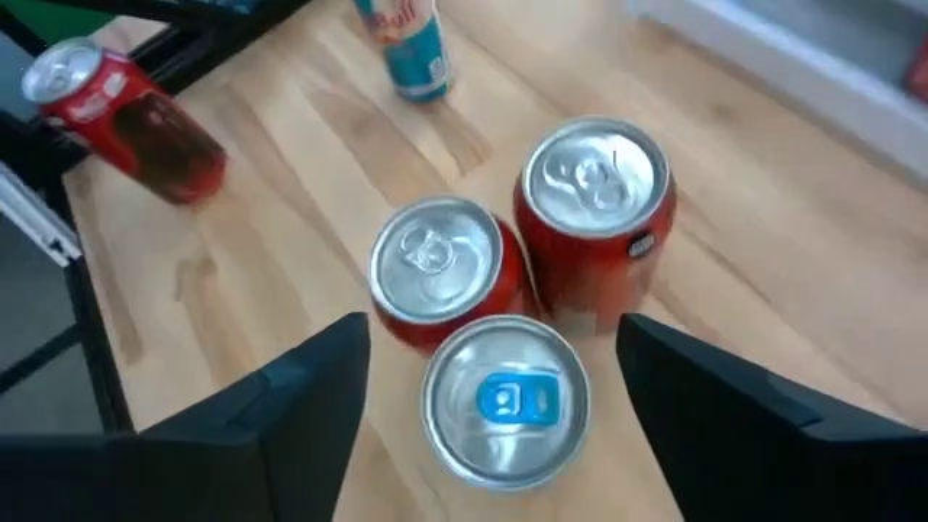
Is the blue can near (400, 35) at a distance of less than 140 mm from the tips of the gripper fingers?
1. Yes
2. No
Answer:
2. No
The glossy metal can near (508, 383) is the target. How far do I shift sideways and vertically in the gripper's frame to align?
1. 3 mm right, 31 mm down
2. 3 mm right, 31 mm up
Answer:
1. 3 mm right, 31 mm down
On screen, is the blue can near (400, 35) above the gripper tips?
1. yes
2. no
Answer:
1. yes
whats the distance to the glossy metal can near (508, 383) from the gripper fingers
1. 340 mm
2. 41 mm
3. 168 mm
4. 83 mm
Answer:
2. 41 mm
